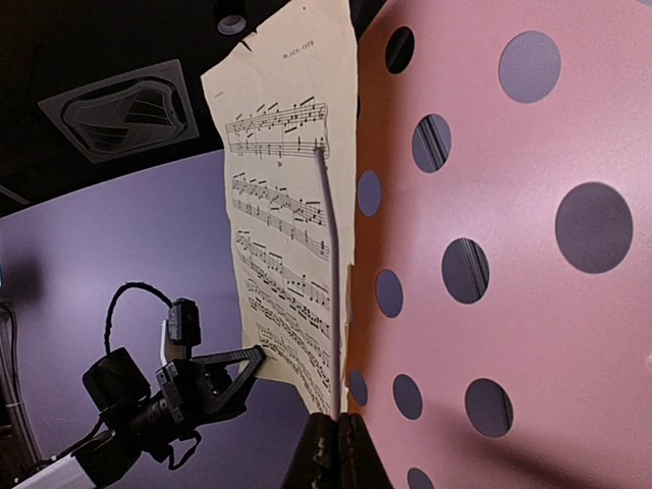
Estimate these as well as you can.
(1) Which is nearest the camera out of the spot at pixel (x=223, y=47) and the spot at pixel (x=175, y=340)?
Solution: The spot at pixel (x=175, y=340)
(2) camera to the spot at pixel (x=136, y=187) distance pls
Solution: 23.4 inches
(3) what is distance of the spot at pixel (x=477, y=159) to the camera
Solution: 3.5 inches
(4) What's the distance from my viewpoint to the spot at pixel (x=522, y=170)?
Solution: 3.0 inches
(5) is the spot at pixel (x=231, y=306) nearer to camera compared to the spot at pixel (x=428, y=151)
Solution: No
